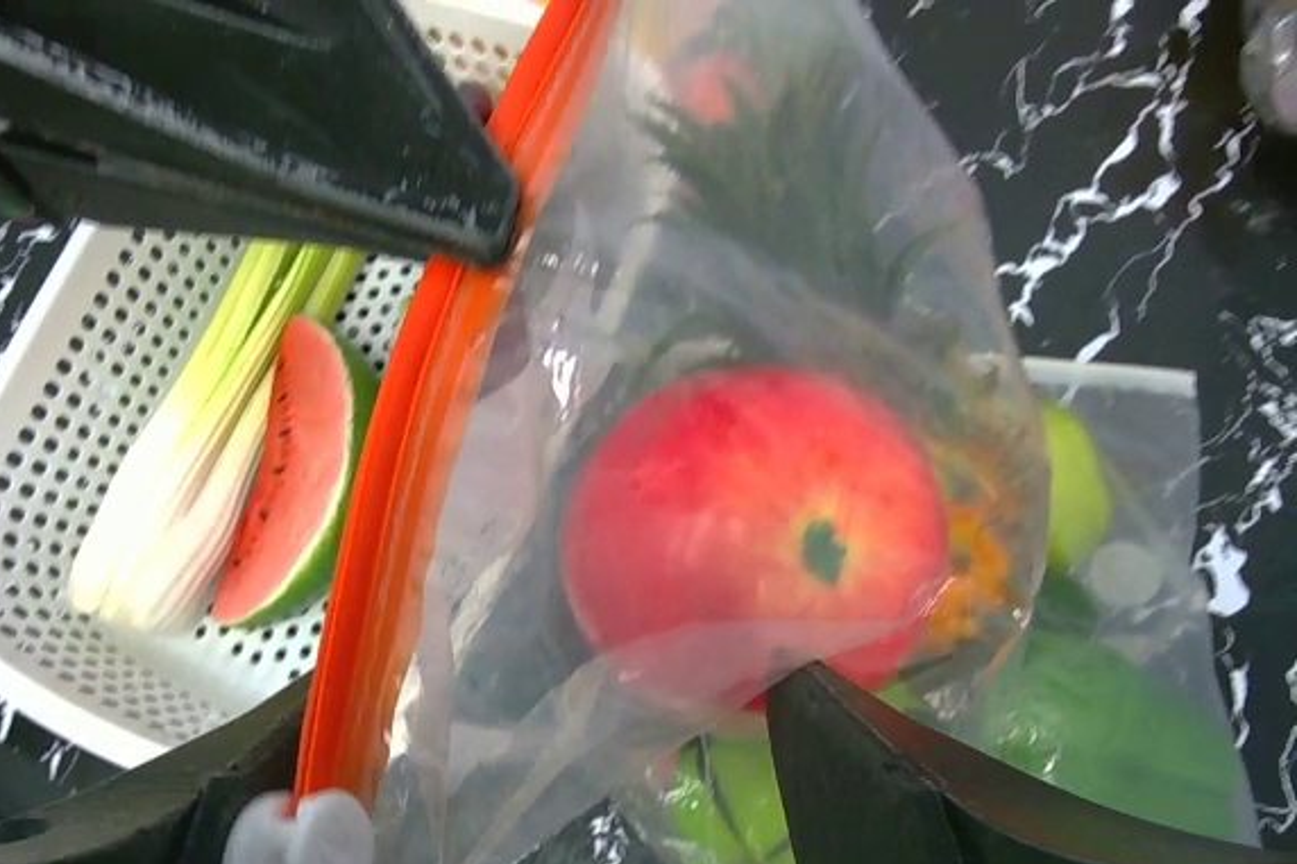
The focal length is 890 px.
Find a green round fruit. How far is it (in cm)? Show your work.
Position in the image: (1078, 477)
Opposite edges: (1073, 414), (1082, 561)
Size in the image = √((1082 - 1073)² + (561 - 414)²) = 147 px
Physical size ≈ 5.7 cm
Depth = focal length · physical size / size in the image = 890 · 5.7 / 147 = 34.5 cm
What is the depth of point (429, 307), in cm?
12.4
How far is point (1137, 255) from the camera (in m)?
0.423
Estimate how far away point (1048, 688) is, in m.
0.282
